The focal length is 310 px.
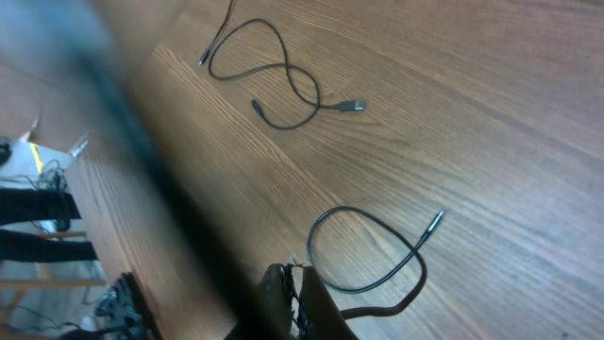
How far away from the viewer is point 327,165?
45.6 centimetres

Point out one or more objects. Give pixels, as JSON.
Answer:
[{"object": "loose cable", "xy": [289, 67]}]

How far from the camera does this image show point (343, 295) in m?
0.394

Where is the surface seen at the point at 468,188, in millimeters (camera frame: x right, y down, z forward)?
(202, 24, 364)

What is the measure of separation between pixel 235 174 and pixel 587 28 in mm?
509

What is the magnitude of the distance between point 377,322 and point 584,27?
1.390 ft

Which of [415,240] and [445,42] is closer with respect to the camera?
[415,240]

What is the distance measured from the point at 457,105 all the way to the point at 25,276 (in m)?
2.329

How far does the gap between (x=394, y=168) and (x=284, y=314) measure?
0.371 m

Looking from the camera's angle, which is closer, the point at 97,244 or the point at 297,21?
the point at 297,21

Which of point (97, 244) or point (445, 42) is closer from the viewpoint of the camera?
point (445, 42)

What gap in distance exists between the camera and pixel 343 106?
468 mm

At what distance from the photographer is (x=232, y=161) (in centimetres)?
54.1

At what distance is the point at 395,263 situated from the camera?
1.237 feet

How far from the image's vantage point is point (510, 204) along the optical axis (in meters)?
0.340

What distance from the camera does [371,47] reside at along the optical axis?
478 mm

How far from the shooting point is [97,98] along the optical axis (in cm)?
75.1

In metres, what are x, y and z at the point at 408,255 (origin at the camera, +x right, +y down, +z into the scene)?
(0.133, 0.107, 0.373)
